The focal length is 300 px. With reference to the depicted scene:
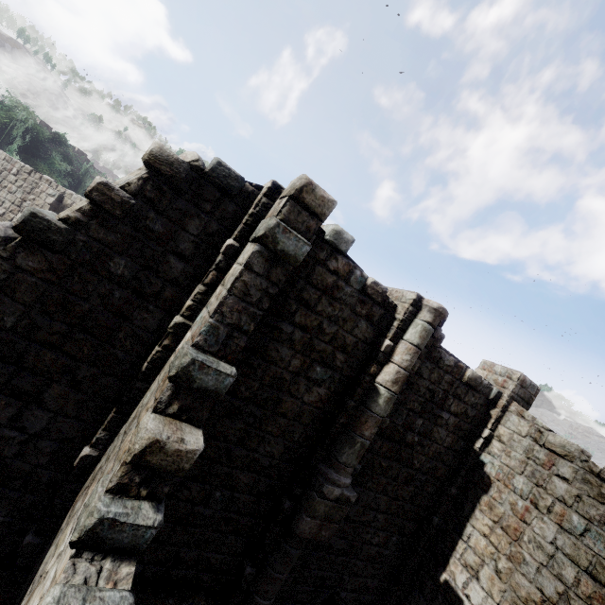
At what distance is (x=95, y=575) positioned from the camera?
3.35 meters

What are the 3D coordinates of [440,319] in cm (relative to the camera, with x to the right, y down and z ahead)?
(355, 45, 775)

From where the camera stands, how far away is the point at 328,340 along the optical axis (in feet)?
22.7

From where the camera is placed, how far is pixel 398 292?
25.8ft

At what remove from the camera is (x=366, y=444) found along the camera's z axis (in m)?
7.03

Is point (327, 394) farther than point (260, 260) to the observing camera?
Yes

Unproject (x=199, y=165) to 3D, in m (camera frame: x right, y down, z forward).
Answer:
(-1.79, -2.38, 5.27)

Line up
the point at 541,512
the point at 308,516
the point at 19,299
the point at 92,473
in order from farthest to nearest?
1. the point at 541,512
2. the point at 308,516
3. the point at 92,473
4. the point at 19,299

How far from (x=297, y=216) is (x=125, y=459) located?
4.27 m

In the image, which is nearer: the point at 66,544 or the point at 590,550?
the point at 66,544

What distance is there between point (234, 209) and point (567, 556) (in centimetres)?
1038

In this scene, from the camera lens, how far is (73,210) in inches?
189

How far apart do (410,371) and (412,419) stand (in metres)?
1.65

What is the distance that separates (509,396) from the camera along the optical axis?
9227mm

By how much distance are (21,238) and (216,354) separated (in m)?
3.42

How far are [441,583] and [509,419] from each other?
487cm

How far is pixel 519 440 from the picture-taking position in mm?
8594

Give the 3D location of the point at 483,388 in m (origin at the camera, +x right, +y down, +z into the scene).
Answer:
(5.48, 2.62, 9.16)

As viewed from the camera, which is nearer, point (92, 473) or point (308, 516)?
point (92, 473)

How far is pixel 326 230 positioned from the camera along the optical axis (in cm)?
656

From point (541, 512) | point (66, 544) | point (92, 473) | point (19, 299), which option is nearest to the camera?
point (66, 544)

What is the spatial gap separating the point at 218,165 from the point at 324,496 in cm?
702

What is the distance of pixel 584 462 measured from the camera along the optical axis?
7.34m
